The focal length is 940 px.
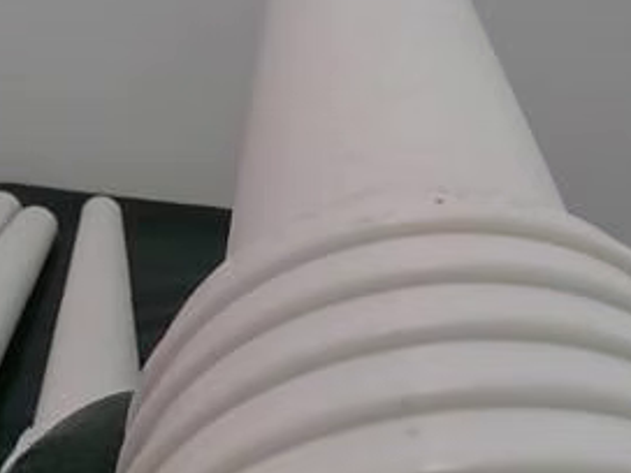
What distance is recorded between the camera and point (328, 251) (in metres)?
0.062

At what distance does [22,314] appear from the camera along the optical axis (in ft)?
1.460

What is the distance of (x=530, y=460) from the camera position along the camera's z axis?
5.5cm

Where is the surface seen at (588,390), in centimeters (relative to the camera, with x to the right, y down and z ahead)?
(1.7, 1.0, 5.9)

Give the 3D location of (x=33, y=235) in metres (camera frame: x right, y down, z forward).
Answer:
(-0.158, 0.000, 0.533)

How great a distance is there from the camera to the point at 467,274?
0.197ft

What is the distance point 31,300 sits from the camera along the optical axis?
1.535 feet

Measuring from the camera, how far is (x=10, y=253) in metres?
0.483

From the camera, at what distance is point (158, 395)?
0.065 metres

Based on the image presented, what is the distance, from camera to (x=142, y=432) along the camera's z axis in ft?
0.216

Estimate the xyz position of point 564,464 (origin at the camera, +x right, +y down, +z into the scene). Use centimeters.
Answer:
(1.5, 1.4, 5.6)

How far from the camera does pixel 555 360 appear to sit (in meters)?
0.059
